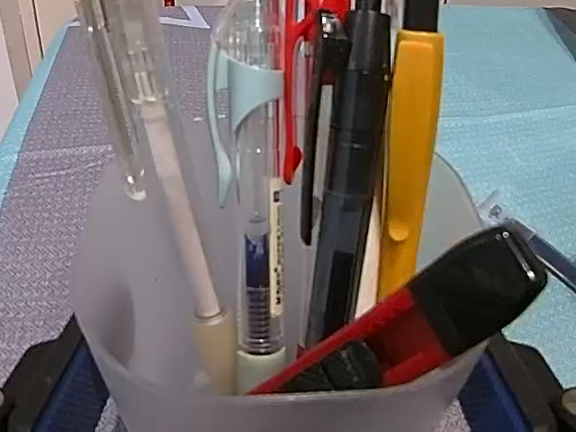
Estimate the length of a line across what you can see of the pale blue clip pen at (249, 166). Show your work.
Physical size: about 1.2 cm
Edge pixels: (217, 167), (279, 166)
Apparent size = sqrt((279 - 217)^2 + (167 - 166)^2) = 62 px
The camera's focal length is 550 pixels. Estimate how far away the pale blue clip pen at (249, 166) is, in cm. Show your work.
Depth = focal length * physical size / apparent size = 550 * 1.2 / 62 = 10.6 cm
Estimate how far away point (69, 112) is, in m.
0.291
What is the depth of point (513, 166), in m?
0.267
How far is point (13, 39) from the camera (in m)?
0.592
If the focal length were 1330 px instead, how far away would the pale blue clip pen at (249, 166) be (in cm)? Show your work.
Depth = focal length * physical size / apparent size = 1330 * 1.2 / 62 = 25.7 cm
